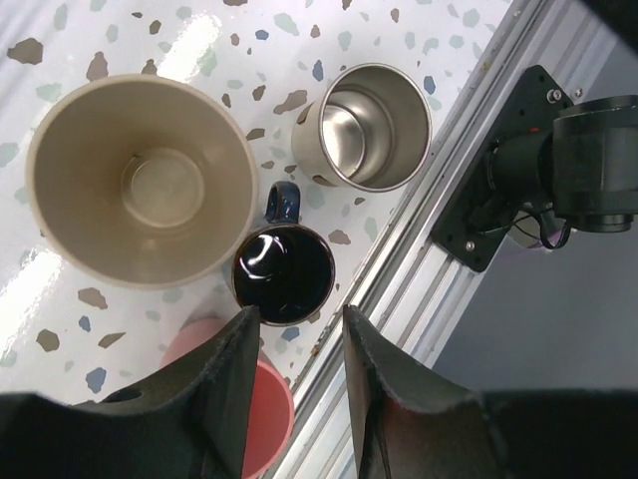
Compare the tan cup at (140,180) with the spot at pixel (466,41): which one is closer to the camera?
The tan cup at (140,180) is closer.

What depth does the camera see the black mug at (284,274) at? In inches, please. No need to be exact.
11 inches, roughly.

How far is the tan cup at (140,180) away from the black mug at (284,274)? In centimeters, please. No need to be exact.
Around 12 centimeters.

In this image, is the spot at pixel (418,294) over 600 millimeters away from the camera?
No

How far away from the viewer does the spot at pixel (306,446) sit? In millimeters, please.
Approximately 341 millimeters.

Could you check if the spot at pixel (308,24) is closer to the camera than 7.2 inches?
No

